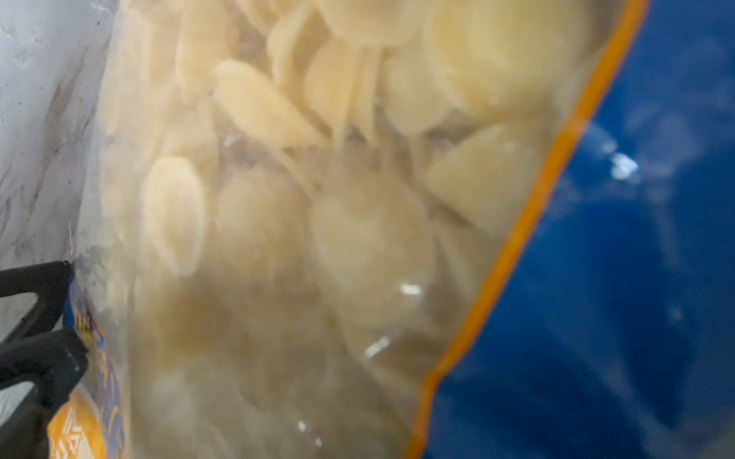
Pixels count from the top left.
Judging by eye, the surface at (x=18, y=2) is 26.0 cm from the camera.
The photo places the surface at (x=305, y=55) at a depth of 7.4 cm.
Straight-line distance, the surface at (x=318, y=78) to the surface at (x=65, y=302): 16.1 cm.
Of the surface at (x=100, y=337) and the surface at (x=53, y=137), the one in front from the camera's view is the surface at (x=100, y=337).
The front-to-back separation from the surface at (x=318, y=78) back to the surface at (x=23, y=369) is 4.8 cm.
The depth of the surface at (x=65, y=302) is 17.2 cm.
